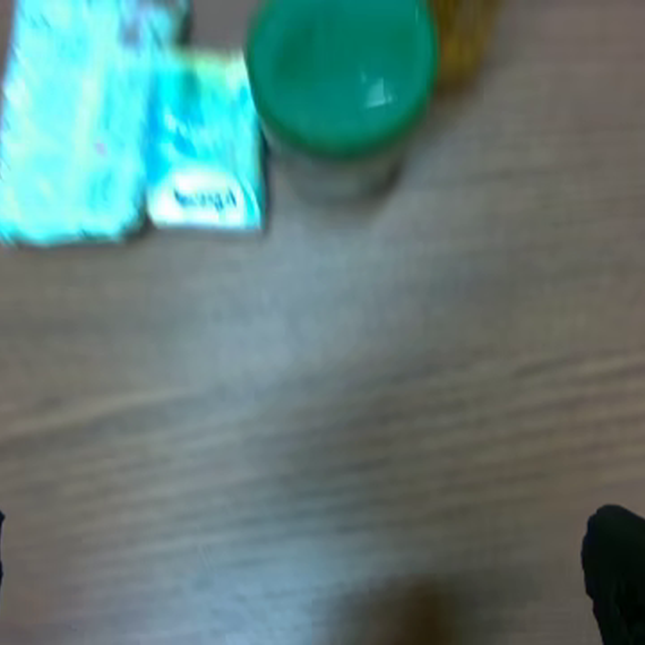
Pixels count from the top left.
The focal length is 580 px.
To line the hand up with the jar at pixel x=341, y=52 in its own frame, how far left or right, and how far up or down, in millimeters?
The in-plane displacement from the gripper axis to the jar at pixel x=341, y=52 amounts to 11 millimeters to the right and 72 millimeters up.

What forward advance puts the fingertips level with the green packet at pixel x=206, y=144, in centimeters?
Approx. 18.7 centimeters.

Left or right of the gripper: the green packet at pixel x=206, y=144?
Left, judging by the image.

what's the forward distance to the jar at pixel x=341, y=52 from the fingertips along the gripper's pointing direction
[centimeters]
13.9 centimeters.

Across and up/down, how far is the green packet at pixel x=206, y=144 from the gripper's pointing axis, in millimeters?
It's 44 millimeters to the left and 36 millimeters up in the gripper's frame.

